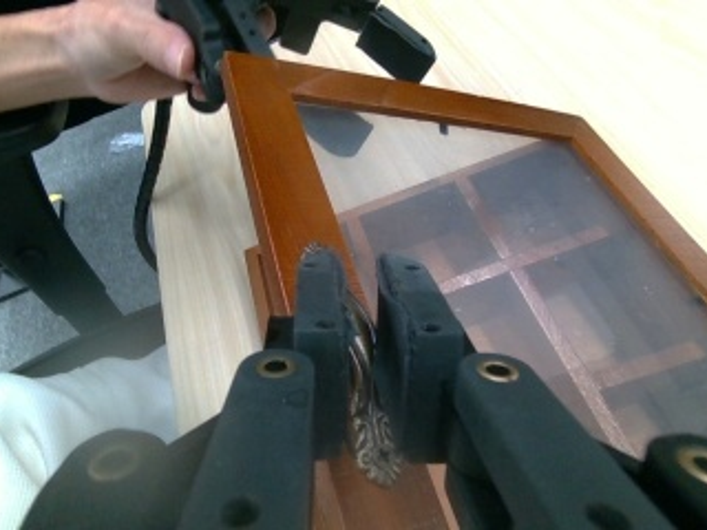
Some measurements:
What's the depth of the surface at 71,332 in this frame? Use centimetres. 139.3 centimetres
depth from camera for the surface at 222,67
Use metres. 0.193 metres
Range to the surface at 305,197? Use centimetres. 16.1 centimetres
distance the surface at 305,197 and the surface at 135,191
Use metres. 1.658 metres
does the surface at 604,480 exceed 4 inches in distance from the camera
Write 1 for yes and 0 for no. 0
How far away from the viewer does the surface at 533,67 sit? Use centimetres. 38.4 centimetres
